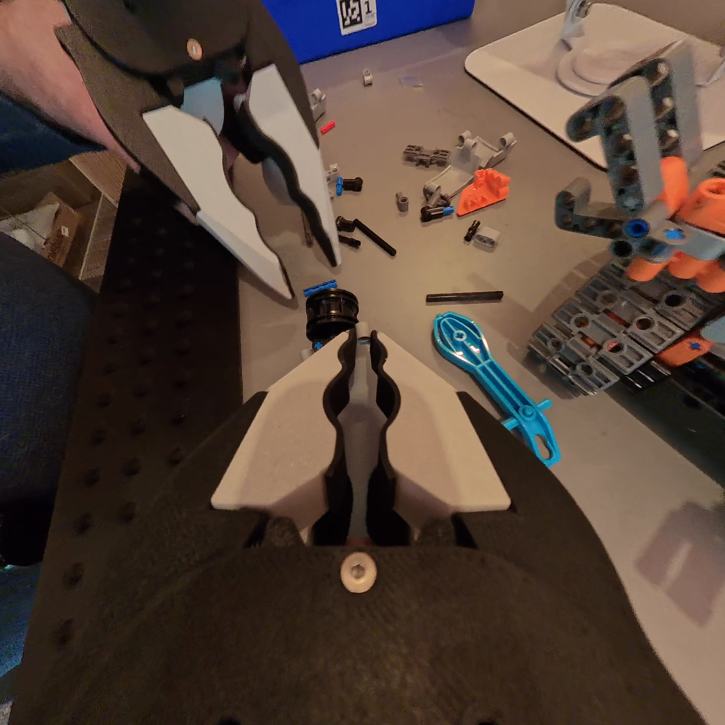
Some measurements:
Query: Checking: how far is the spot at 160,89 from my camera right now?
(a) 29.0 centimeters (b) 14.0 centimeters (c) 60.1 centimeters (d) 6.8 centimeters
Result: (b)
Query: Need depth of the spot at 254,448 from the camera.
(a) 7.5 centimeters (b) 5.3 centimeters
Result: (a)
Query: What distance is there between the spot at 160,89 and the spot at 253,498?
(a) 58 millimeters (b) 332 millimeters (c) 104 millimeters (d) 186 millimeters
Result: (d)
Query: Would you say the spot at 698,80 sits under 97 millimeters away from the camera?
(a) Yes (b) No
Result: (b)
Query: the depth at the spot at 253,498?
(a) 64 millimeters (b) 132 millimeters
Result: (a)
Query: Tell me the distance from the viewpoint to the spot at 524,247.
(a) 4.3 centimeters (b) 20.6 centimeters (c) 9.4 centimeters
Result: (b)
